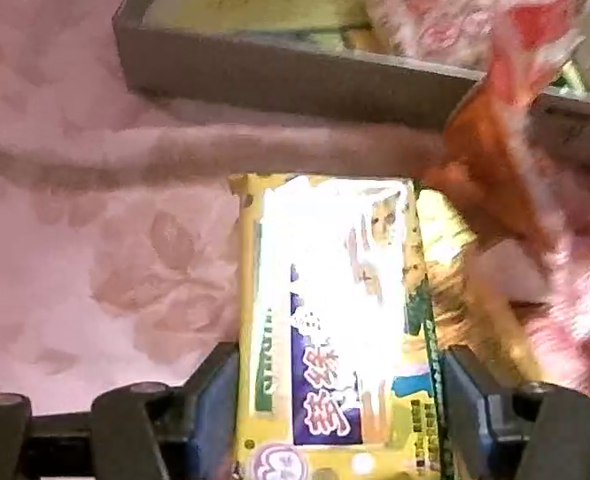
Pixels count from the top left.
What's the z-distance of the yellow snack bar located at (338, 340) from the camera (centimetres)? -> I'd say 14.0 cm.
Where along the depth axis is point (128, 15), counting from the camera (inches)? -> 10.1 in or so.
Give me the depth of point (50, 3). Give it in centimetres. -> I'd estimate 30.5 cm.
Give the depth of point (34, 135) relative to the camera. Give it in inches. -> 9.5 in.
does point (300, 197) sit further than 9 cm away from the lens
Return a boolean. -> true
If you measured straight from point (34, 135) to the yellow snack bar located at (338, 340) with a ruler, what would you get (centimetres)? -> approx 16.3 cm
